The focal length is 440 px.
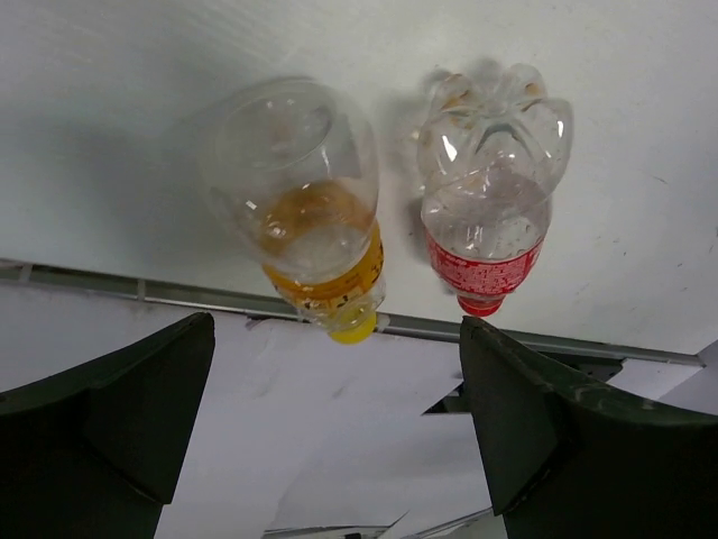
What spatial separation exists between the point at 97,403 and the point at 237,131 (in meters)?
0.13

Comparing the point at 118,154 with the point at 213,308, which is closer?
the point at 118,154

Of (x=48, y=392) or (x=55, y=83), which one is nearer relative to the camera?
(x=48, y=392)

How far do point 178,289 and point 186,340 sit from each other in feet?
0.41

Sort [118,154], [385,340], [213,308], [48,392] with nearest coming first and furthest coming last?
1. [48,392]
2. [118,154]
3. [213,308]
4. [385,340]

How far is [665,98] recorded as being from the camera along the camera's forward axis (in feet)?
0.78

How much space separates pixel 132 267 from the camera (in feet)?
0.73

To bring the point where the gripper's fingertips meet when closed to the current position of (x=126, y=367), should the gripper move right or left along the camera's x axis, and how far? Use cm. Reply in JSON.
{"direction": "left", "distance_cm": 4.4}

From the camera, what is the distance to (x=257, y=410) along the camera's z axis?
1.153 ft

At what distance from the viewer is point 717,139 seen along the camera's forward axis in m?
0.27

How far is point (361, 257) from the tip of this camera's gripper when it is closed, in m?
0.05

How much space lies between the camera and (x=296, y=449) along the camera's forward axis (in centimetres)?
42.5

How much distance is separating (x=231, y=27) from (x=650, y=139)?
24.0cm

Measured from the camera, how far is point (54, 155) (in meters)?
0.17

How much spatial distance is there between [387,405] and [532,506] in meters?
0.33

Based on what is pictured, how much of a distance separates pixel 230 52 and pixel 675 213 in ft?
1.06

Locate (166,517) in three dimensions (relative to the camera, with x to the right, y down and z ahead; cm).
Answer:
(-19.7, 26.0, 46.7)

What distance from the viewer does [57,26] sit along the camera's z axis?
0.14 meters

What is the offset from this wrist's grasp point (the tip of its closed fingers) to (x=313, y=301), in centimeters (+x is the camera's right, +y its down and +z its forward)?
(-1.1, -0.5, 4.6)

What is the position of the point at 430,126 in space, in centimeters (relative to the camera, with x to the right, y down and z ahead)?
(3.2, -6.0, 17.9)

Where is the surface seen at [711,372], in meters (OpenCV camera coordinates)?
(0.473, 0.129, 0.571)

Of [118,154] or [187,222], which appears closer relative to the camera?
[118,154]

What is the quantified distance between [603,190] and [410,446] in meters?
0.35

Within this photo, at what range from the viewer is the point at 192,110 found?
6.92 inches

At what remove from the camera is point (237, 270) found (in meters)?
0.24

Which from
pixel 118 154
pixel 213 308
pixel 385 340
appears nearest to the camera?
pixel 118 154

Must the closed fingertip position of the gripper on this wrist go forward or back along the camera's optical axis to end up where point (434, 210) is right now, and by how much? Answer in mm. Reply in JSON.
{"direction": "forward", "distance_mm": 61}
